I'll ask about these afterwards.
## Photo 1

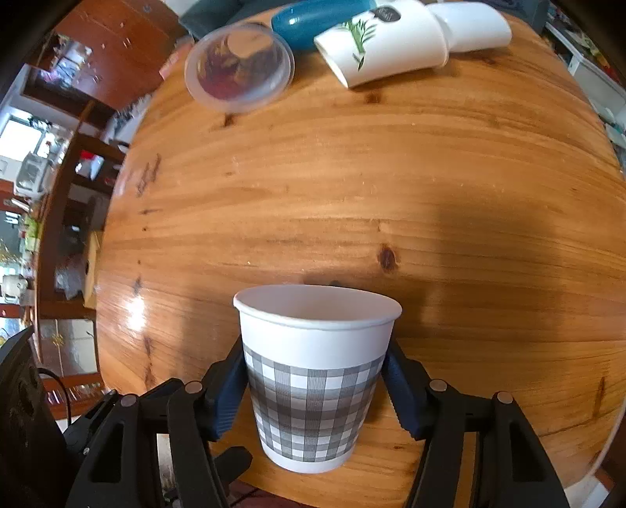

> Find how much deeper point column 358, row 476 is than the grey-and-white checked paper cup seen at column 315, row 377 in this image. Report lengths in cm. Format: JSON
{"estimate_cm": 5.3}
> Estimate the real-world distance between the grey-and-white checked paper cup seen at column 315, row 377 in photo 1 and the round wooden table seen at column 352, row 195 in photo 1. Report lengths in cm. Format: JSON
{"estimate_cm": 11.9}
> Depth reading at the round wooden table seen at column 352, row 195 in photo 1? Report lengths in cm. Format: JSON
{"estimate_cm": 15.5}
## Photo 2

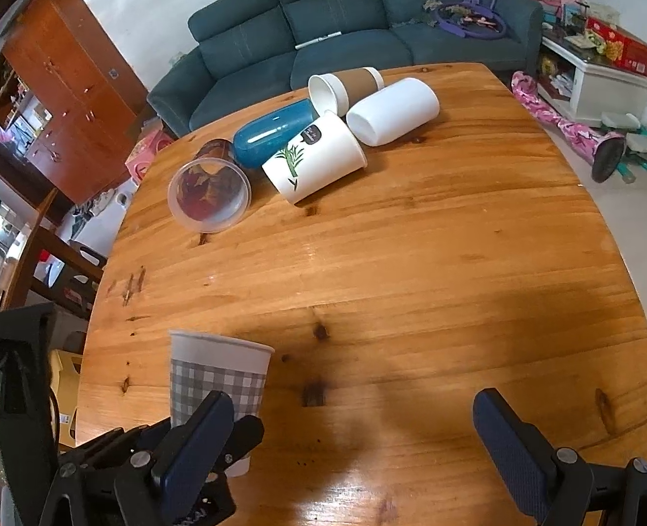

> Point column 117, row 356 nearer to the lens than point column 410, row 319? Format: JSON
{"estimate": false}
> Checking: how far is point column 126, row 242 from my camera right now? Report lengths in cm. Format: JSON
{"estimate_cm": 40.6}
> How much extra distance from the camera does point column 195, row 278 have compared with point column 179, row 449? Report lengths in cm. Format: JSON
{"estimate_cm": 23.5}
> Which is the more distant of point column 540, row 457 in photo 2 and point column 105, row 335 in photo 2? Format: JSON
{"estimate": "point column 105, row 335 in photo 2"}
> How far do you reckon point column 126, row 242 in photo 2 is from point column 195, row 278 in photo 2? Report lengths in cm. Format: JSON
{"estimate_cm": 20.8}
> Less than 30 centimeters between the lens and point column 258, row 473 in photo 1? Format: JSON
{"estimate": true}
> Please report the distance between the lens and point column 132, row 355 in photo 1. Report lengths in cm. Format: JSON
{"estimate_cm": 21.7}
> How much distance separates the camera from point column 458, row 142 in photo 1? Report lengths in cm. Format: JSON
{"estimate_cm": 13.4}
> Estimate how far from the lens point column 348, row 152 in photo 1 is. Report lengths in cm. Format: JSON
{"estimate_cm": 15.8}
